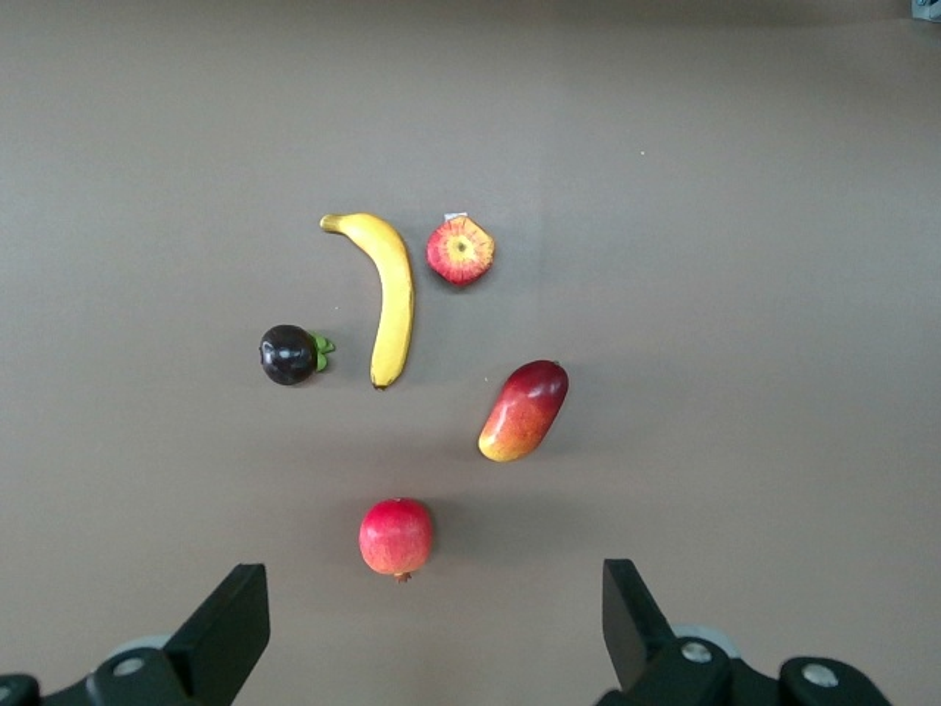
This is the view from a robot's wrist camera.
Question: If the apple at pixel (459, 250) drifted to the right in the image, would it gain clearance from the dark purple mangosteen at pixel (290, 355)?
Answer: Yes

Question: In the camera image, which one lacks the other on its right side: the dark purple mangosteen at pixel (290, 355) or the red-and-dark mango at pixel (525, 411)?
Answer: The red-and-dark mango

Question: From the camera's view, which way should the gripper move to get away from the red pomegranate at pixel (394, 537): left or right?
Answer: Right

